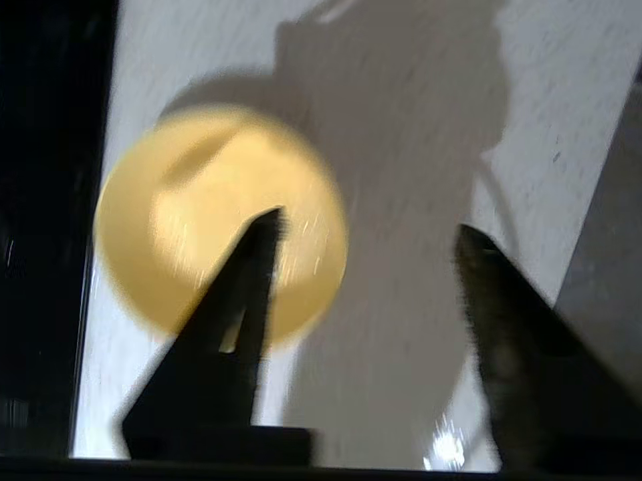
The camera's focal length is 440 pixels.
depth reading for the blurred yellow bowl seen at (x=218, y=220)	26.4 cm.
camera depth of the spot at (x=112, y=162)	26.2 cm.
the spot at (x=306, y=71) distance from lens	25.3 cm.
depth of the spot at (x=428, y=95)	25.6 cm.
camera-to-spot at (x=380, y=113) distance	25.8 cm.
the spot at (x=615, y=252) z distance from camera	51.3 cm.
